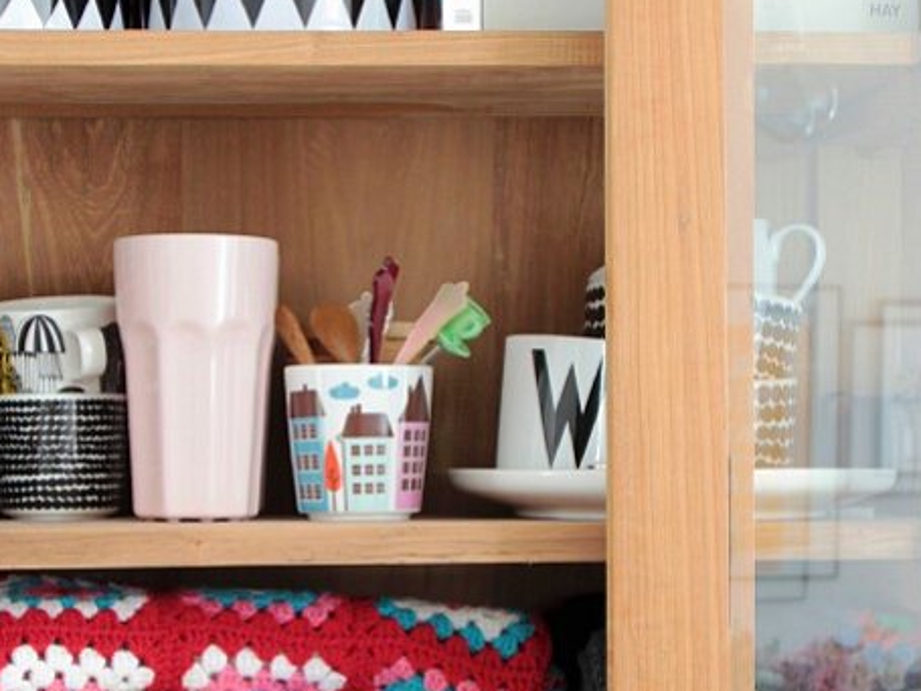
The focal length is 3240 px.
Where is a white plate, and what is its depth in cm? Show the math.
Location: (592, 487)
Edge pixels: (458, 487), (891, 487)
Size in pixels = 891 - 458 = 433 px
Real size ≈ 22.6 cm
Distance = focal length × real size / size in pixels = 3240 × 22.6 / 433 = 169.1 cm
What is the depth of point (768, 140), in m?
1.60
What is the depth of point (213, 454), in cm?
168.7
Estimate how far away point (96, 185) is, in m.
1.89
